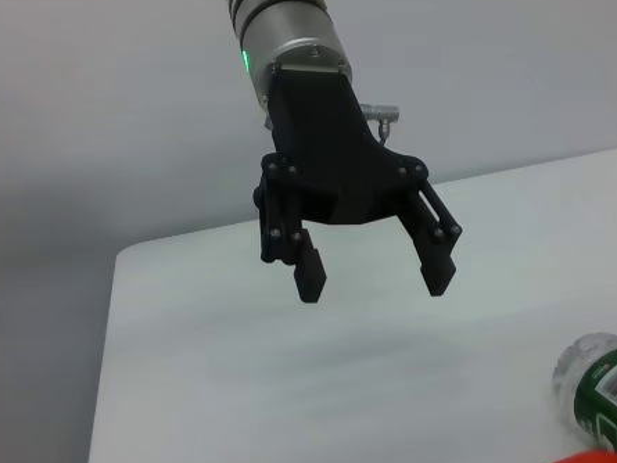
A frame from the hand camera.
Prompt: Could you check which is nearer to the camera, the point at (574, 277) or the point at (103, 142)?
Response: the point at (574, 277)

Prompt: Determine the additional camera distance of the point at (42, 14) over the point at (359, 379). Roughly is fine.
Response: 20 centimetres

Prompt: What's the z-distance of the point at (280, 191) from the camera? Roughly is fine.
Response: 44 centimetres

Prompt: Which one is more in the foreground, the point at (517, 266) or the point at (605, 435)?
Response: the point at (605, 435)

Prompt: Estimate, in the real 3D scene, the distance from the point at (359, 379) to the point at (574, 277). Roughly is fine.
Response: 22 centimetres

